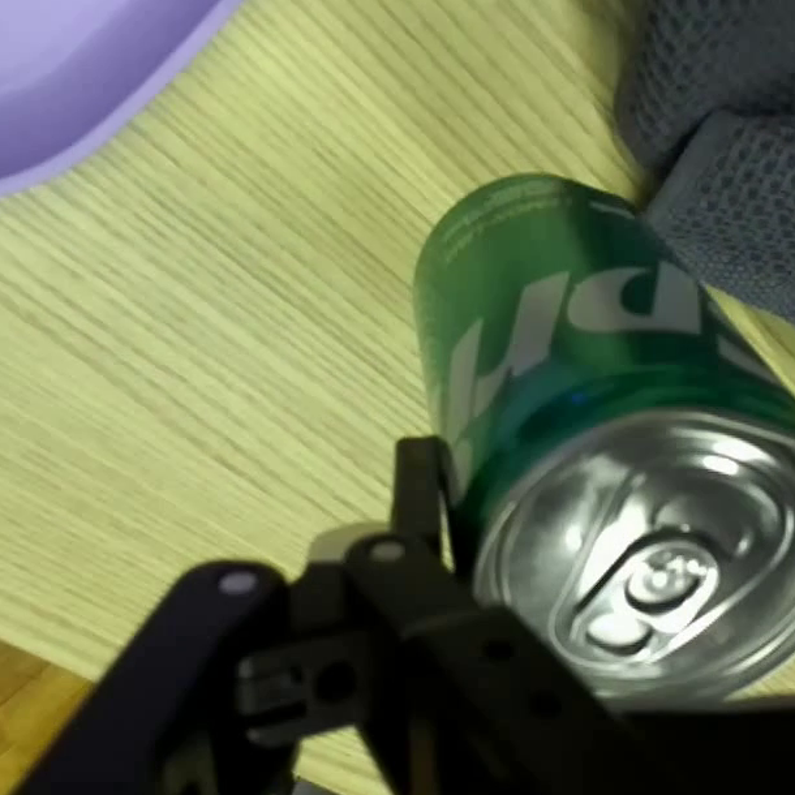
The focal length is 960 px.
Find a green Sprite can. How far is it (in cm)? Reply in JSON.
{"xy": [654, 505], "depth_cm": 13.6}
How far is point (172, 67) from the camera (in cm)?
21.1
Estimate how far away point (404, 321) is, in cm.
29.2
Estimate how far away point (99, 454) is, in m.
0.292
